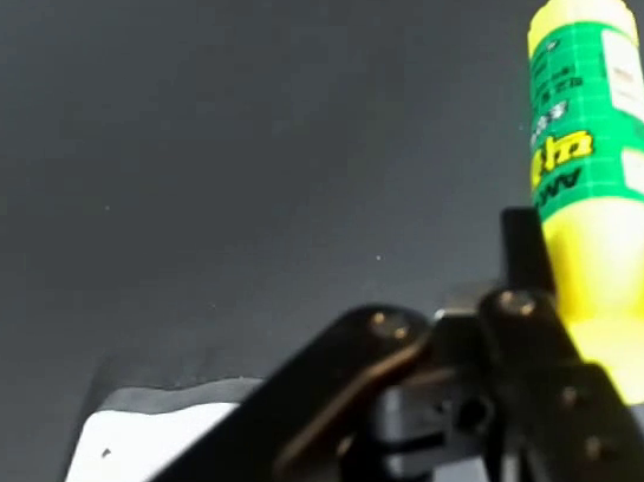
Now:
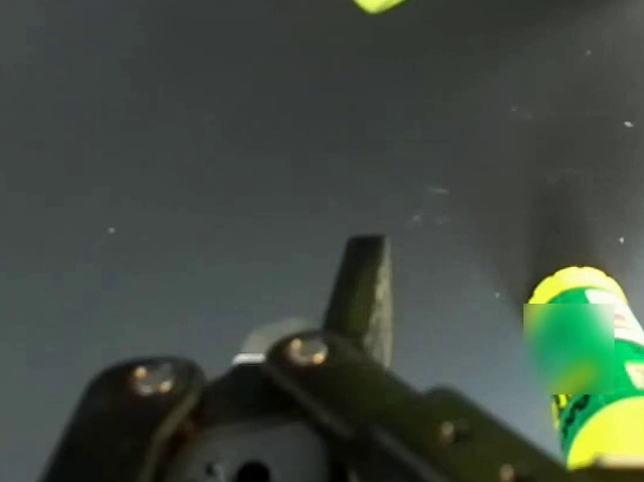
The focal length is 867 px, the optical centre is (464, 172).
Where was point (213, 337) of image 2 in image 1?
[471, 21]
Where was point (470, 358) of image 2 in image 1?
out of view
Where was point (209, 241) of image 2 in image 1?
out of view
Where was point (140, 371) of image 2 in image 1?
on the gripper
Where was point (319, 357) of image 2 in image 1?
on the gripper
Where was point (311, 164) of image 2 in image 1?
out of view
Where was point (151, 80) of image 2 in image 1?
out of view
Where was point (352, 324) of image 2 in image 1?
on the gripper
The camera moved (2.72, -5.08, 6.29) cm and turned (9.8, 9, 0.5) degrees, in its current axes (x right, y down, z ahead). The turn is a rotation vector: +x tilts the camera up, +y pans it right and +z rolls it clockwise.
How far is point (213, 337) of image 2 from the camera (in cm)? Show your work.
In image 1: (471, 21)
Lens distortion: small
Corrected for the turn = (471, 21) rotated by (-9.8, -9, -0.5) degrees = (334, 171)
Disparity in y = 171 - 337 = -166 px
Pixels from centre = 171 - 172 = -1 px
Depth = (focal length * move down - pixels from centre * move ahead) / disparity = (867 * (-5.08) - (-1) * 6.29) / (-166) = (-4404.36 - (-6.29)) / (-166) = -4398.07 / (-166) = 26.5 cm
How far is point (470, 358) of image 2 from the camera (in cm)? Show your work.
In image 1: out of view, so can't triangulate
Depth by eye ≈ 26.6 cm
